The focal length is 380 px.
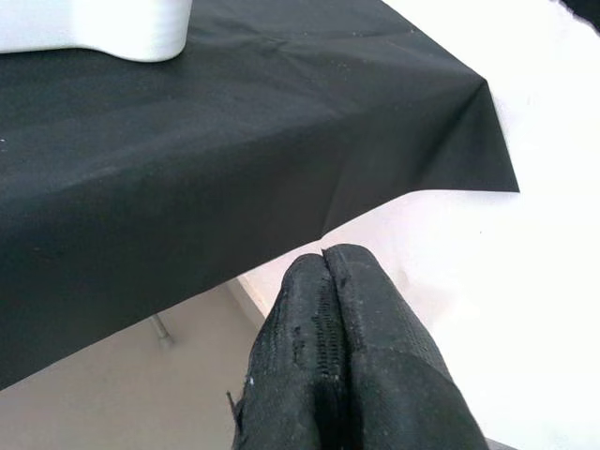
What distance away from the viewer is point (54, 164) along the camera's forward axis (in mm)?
184

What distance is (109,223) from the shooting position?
20.0 cm

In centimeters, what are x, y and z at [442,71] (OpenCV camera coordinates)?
(13.2, -14.6, 36.1)

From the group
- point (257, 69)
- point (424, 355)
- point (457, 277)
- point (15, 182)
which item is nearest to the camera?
point (424, 355)

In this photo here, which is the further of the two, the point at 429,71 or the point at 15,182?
the point at 429,71

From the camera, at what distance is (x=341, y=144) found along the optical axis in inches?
11.31

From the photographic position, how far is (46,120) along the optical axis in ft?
0.643

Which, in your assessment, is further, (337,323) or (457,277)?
(457,277)

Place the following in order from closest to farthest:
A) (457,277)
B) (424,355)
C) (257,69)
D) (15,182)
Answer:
1. (424,355)
2. (15,182)
3. (257,69)
4. (457,277)

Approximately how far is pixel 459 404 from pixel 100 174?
0.189m

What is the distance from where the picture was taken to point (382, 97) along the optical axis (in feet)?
0.997

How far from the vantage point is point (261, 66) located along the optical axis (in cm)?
28.5

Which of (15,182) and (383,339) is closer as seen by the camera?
(383,339)

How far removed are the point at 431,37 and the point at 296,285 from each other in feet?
1.265

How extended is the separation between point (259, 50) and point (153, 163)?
0.147 metres

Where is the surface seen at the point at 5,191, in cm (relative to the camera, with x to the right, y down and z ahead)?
(-13.4, -1.5, 17.0)

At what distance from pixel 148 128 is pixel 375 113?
165mm

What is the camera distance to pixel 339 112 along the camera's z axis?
0.273m

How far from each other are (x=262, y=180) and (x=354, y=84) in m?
0.116

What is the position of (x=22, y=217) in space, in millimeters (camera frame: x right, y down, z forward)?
(-128, -4, 174)

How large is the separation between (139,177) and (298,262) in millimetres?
145

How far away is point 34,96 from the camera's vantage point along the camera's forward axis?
0.203 m

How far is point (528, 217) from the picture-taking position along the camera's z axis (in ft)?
1.288
